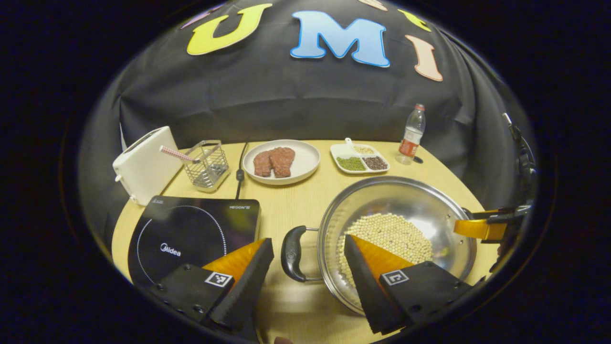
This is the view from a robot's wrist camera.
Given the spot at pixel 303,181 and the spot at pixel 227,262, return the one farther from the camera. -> the spot at pixel 303,181
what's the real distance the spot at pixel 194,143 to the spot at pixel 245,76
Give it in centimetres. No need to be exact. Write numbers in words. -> thirty-seven centimetres
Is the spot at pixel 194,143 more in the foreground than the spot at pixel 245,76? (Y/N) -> N
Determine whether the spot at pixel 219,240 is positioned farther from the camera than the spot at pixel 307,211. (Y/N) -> N
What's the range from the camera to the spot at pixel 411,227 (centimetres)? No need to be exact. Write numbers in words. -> twenty-two centimetres
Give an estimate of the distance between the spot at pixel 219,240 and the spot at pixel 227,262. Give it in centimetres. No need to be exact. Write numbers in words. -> eleven centimetres
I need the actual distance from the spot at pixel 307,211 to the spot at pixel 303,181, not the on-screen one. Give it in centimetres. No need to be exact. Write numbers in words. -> ten centimetres
